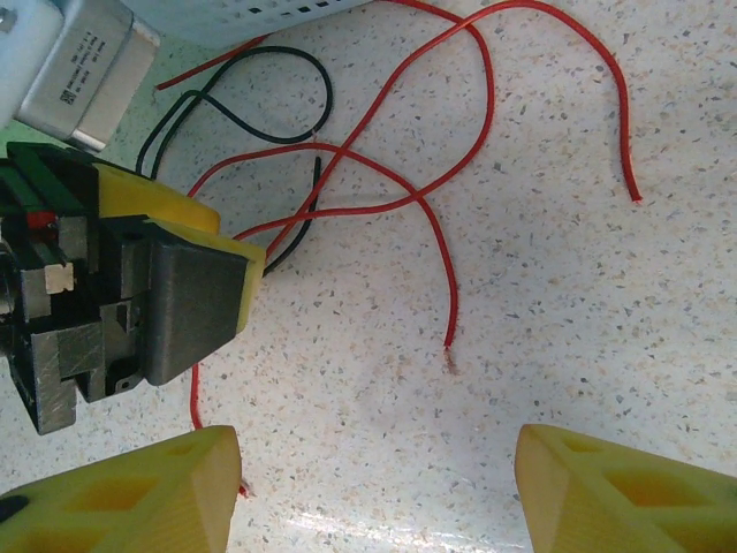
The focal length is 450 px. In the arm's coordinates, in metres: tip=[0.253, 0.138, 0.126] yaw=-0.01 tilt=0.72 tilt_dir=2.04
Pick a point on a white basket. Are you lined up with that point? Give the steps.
White basket: pixel (213, 23)
Going straight down, the gripper lands at: (474, 398)
Gap right in the picture ≈ -0.120 m
Gap up in the picture ≈ 0.194 m
Picture right, in the arm's axes = (cos(yaw), sin(yaw)) = (cos(-0.01), sin(-0.01)) = (1.000, -0.010)
Picture up, in the arm's axes = (-sin(yaw), cos(yaw)) = (0.010, 1.000)
Move = gap right × picture right + gap up × picture up = -0.120 × (1.000, -0.010) + 0.194 × (0.010, 1.000) = (-0.118, 0.195) m
New position = tip + move = (0.253, 0.138) + (-0.118, 0.195) = (0.135, 0.333) m
Length of the move = √((-0.118)² + 0.195²) = 0.228 m
Lined up (within 0.02 m)? 0.228 ≥ 0.02, so no
